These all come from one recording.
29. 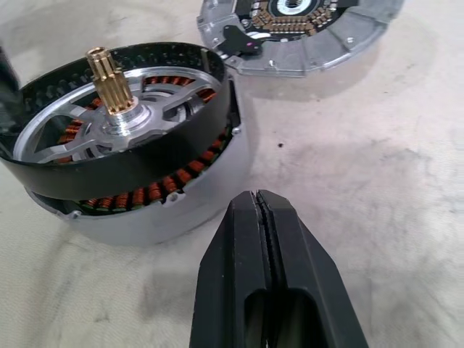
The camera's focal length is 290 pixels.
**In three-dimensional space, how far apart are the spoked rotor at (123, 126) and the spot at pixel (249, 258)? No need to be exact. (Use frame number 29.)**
~76mm

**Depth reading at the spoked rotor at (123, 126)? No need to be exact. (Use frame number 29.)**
~111mm

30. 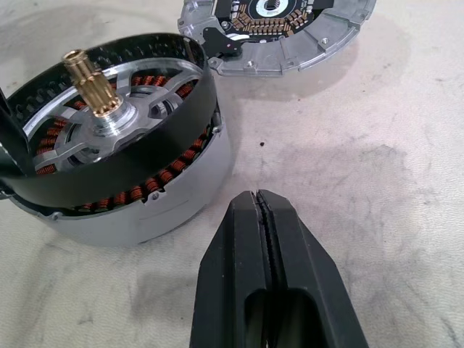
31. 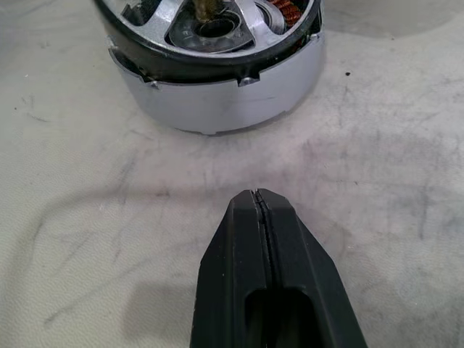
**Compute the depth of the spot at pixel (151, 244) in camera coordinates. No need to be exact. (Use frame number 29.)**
~114mm

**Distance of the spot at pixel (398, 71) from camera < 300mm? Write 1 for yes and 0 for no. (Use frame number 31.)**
1

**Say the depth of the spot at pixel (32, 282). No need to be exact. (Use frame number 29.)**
~113mm

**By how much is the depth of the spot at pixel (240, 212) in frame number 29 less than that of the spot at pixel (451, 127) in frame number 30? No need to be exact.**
48mm

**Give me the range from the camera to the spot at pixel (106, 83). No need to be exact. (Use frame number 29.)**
~101mm

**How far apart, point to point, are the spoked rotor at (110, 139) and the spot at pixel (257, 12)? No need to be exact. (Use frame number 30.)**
~97mm

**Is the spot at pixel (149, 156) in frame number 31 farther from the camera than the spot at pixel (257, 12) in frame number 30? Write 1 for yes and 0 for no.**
0

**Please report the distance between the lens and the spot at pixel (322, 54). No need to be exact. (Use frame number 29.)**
~118mm

